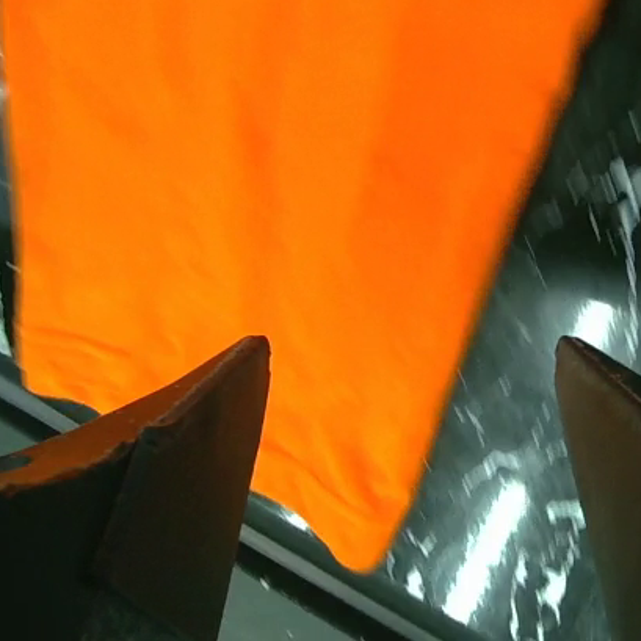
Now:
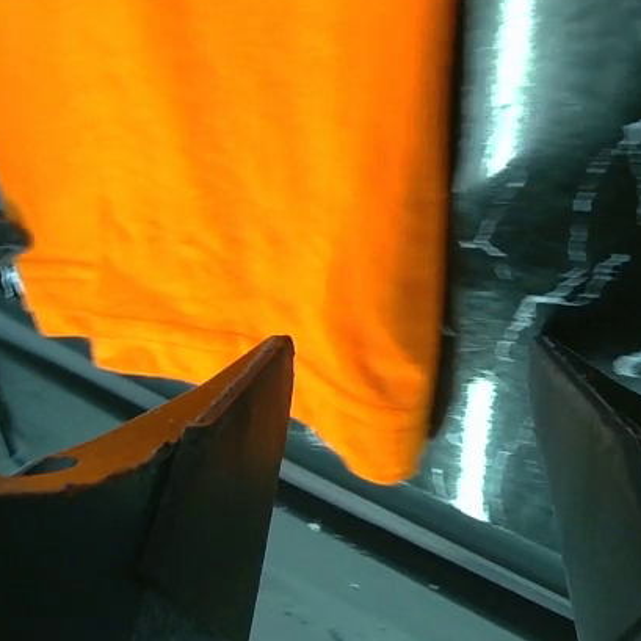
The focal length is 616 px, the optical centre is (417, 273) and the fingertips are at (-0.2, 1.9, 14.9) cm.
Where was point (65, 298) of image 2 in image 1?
[68, 368]
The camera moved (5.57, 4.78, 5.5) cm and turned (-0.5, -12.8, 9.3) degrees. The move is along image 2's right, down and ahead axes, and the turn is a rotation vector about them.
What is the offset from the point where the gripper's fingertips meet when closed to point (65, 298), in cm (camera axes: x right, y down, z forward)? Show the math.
Match in image 1: (68, 368)
Lens distortion: small
With the camera's turn undone = (68, 368) rotated by (0.5, 12.8, -9.3) degrees = (249, 394)
Disparity in x = 249 - 65 = 184 px
Pixels from centre = 249 - 417 = -168 px
Depth = (focal length * move right - pixels from centre * move ahead) / disparity = (616 * 5.57 - (-168) * 5.5) / 184 = (3431.12 - (-924)) / 184 = 4355.12 / 184 = 23.7 cm
Right of the camera = (x - centre x) * depth / focal length = (65 - 417) * 23.7 / 616 = -13.5 cm
Down from the camera = (y - centre y) * depth / focal length = (298 - 273) * 23.7 / 616 = 1.0 cm
Offset = (right, down, depth) - fingertips = (-13.5, 1.0, 23.7) - (-0.2, 1.9, 14.9) = (-13.3, -0.9, 8.8) cm
Would the fingertips close on that exact spot? no
